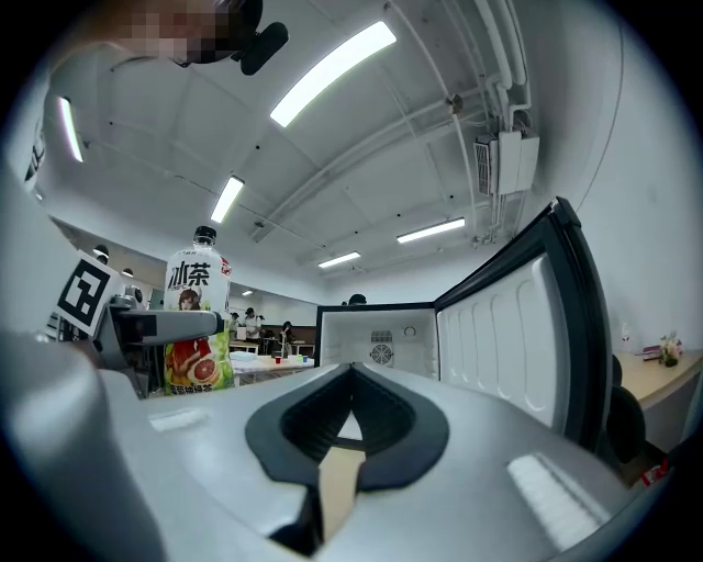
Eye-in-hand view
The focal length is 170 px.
**What distance separates the spot at pixel x=214, y=176 from the camera? Roughly is fine. Don't use digits.**
two hundred twenty-eight centimetres

**Can you see whether the spot at pixel x=234, y=244 or the spot at pixel x=296, y=280 is farther from the camera?**
the spot at pixel x=296, y=280

**Is it the case that the spot at pixel x=408, y=223 is closer to the camera than the spot at pixel x=327, y=237?**
yes

**Work out how far the spot at pixel x=436, y=177 is from the camera's viewpoint. Roughly is fine. Don't use digits.**
two hundred thirty-seven centimetres

**From where this photo was taken, how far away is the spot at pixel x=279, y=182? Roughly is fine. Don't use digits.**
two hundred sixty-seven centimetres

